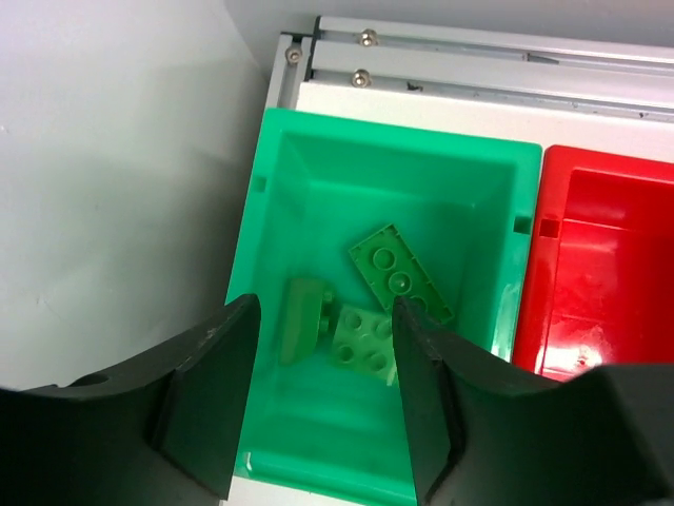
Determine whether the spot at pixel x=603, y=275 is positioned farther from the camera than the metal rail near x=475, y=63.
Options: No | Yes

No

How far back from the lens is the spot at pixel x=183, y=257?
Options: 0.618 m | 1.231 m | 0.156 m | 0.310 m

0.310 m

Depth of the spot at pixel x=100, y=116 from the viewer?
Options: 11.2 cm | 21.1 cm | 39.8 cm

21.1 cm

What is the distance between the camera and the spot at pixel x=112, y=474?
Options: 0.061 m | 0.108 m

0.061 m

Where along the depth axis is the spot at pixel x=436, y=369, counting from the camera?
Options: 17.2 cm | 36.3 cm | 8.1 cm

8.1 cm

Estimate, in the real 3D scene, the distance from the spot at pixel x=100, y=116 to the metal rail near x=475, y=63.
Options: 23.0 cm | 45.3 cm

23.0 cm

